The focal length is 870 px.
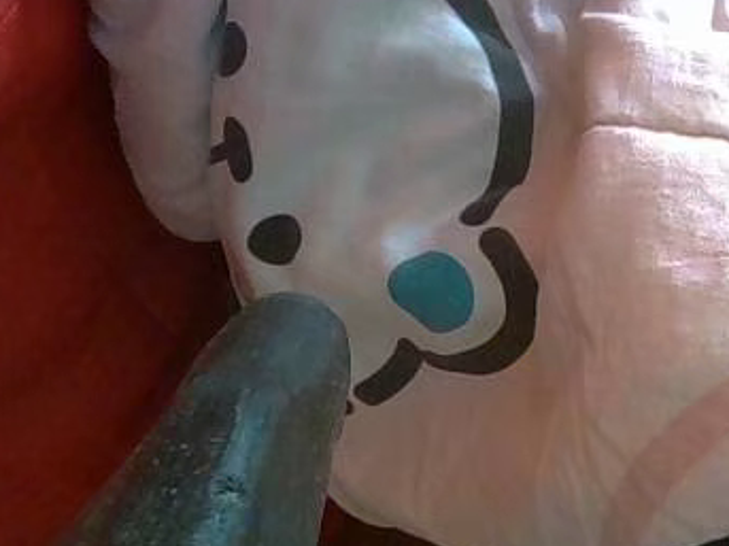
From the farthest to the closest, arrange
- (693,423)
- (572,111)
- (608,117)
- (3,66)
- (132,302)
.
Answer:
(132,302)
(3,66)
(572,111)
(608,117)
(693,423)

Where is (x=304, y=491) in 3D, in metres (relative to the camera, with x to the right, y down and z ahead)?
(-0.005, 0.021, 0.081)

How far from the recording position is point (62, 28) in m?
0.289

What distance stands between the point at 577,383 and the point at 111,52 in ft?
0.638

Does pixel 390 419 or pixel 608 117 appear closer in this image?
pixel 608 117

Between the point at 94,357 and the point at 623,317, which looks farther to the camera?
the point at 94,357

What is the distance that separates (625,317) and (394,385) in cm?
12.7

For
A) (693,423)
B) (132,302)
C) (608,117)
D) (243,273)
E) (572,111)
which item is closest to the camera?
(693,423)

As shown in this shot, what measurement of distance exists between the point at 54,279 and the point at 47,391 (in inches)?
1.82

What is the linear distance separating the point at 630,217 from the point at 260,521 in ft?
0.467

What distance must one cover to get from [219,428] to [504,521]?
0.585 ft

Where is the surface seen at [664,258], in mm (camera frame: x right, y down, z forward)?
(65, -3, 181)

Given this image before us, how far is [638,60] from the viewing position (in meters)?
0.203

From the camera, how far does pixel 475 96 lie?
0.824 feet

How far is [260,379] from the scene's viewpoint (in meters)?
0.080

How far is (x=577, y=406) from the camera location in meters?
0.198

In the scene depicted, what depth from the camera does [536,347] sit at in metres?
0.232

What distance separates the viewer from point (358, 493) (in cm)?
32.1

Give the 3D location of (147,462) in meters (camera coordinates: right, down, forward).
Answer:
(-0.017, 0.015, 0.069)

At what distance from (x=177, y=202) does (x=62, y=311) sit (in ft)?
0.189

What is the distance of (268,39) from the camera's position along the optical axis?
26.8cm

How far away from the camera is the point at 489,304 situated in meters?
0.257

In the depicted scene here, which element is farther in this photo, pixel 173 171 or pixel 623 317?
pixel 173 171
